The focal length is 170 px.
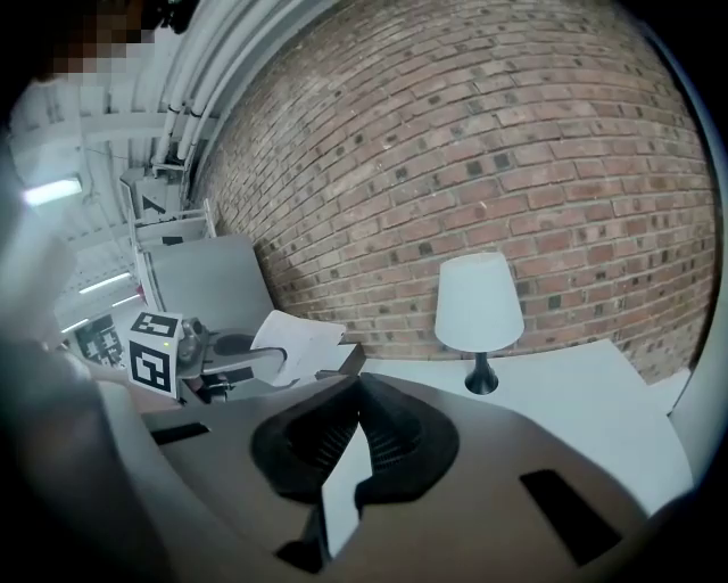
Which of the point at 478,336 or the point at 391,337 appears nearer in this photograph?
the point at 478,336

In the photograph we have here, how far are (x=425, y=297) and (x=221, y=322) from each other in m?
0.885

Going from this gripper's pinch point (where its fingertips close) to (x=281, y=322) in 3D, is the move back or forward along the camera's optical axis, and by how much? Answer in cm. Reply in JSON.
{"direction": "forward", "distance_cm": 10.8}

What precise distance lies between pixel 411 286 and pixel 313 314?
1.704 ft

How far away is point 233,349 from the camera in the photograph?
18.3cm

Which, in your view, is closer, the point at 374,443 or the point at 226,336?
the point at 374,443

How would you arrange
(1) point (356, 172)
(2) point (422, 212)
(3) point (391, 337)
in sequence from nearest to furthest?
(2) point (422, 212)
(1) point (356, 172)
(3) point (391, 337)

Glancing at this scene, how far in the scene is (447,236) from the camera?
1.480 ft

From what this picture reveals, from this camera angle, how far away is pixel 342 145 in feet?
1.631

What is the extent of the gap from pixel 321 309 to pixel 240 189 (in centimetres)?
91.5

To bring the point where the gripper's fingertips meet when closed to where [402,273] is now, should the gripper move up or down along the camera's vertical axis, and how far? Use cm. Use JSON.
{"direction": "up", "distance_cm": 10.1}

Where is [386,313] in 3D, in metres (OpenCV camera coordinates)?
(0.092, 0.095, 0.633)

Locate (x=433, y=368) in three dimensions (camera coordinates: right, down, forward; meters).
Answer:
(0.258, 0.285, 0.551)

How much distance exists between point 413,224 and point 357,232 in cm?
19.6

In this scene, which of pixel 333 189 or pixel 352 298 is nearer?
pixel 333 189

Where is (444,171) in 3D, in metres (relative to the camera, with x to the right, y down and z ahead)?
(0.229, -0.325, 0.394)

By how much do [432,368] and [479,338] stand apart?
12.50 inches

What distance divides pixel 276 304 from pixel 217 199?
1.039 m

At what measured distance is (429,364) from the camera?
0.575 metres

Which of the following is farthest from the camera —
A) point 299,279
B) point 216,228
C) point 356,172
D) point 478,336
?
point 216,228

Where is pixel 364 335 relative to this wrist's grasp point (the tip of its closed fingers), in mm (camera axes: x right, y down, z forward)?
(20, 149, 612)

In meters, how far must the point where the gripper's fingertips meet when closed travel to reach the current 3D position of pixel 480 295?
0.305

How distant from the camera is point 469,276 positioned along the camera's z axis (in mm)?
302

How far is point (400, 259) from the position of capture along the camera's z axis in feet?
1.771

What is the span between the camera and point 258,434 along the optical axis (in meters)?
0.042

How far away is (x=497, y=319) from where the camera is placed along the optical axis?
0.919 ft

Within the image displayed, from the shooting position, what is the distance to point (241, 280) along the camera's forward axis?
763 mm
